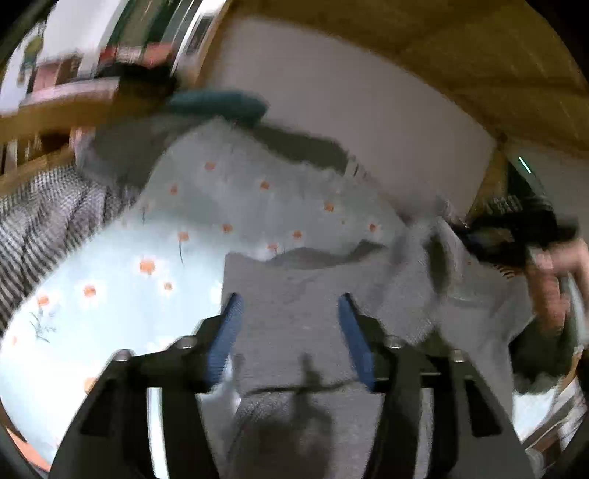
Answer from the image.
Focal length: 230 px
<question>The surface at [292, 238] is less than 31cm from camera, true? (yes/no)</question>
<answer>no</answer>
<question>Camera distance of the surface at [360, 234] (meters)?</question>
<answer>0.521m from the camera.</answer>
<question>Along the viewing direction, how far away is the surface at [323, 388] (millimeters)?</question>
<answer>It's 216mm away.</answer>
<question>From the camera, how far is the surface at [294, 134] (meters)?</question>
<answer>About 1.023m.</answer>
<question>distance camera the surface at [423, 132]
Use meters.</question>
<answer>I'd say 1.045m.</answer>
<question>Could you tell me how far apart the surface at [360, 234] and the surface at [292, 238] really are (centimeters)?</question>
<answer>They're about 17.3cm apart.</answer>
